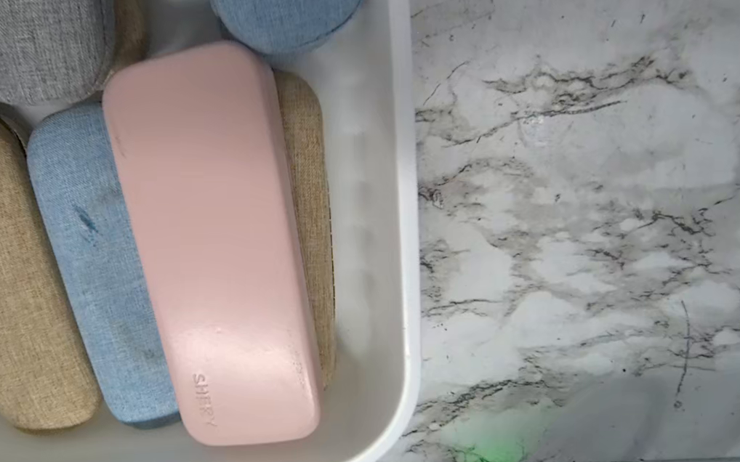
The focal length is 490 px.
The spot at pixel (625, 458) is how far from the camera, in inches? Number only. 13.0
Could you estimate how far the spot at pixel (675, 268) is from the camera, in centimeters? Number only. 31.2
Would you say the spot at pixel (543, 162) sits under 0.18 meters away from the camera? No.
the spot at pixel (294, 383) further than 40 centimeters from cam No.
